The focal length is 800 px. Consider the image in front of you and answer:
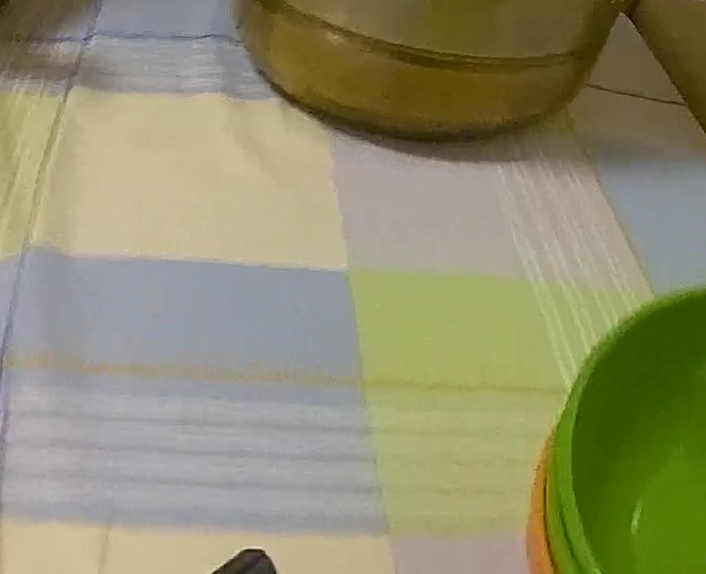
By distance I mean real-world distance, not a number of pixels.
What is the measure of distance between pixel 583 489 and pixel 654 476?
4.6 centimetres

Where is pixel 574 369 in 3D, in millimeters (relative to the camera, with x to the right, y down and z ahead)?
(110, 40, 385)

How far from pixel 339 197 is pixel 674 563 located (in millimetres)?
271

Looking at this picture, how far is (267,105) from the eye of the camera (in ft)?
1.640

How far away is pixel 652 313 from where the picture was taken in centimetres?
25.2

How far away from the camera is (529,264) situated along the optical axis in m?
0.433

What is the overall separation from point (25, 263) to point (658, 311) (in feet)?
0.990

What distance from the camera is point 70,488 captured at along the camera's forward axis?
307 mm

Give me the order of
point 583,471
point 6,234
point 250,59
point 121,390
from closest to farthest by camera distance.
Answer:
point 583,471, point 121,390, point 6,234, point 250,59

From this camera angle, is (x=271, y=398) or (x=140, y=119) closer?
(x=271, y=398)

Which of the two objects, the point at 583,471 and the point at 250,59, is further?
the point at 250,59

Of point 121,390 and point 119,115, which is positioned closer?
point 121,390

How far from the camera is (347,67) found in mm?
448

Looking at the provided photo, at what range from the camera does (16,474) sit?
307 mm

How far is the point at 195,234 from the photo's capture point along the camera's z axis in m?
0.414

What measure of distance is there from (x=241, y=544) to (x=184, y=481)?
3.7 centimetres

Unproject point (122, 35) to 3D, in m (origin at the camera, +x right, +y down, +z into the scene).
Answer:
(-0.169, -0.180, 0.539)

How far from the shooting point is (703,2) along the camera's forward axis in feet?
1.954

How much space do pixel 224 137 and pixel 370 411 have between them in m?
0.206

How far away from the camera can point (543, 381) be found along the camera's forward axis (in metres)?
0.377

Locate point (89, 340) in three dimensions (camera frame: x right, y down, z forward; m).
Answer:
(-0.124, 0.022, 0.359)

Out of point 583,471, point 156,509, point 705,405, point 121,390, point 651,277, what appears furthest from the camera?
point 651,277

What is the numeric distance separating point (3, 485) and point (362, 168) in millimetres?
269
